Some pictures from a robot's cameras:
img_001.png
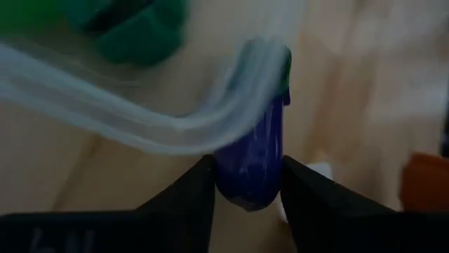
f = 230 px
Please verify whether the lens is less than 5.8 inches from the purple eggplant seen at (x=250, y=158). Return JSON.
{"value": true}
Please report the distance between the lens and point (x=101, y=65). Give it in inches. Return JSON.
{"value_in": 4.1}
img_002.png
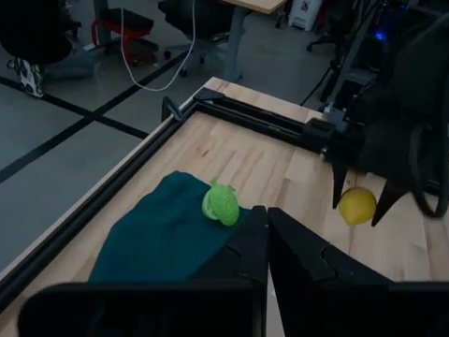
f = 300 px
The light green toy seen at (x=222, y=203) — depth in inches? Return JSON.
{"value_in": 18.8}
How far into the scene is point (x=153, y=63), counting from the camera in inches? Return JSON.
{"value_in": 109.4}
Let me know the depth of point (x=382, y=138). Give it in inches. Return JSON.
{"value_in": 10.6}
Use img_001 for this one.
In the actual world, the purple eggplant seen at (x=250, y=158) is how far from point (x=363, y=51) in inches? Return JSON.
{"value_in": 7.1}
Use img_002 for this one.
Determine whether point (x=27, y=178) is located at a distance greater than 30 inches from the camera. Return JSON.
{"value": true}
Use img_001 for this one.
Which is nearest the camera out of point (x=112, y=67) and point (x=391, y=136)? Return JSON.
{"value": "point (x=112, y=67)"}
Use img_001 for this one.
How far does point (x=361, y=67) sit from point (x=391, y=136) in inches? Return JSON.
{"value_in": 3.0}
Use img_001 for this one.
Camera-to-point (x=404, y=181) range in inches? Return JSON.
{"value_in": 6.9}
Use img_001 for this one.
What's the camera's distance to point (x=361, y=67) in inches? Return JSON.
{"value_in": 7.8}
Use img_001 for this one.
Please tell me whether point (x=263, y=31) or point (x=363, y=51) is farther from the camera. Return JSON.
{"value": "point (x=363, y=51)"}
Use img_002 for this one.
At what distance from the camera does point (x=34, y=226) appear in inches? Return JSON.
{"value_in": 55.0}
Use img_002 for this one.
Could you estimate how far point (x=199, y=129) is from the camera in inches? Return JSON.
{"value_in": 26.8}
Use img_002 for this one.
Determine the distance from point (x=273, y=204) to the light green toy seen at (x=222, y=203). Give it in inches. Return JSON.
{"value_in": 4.4}
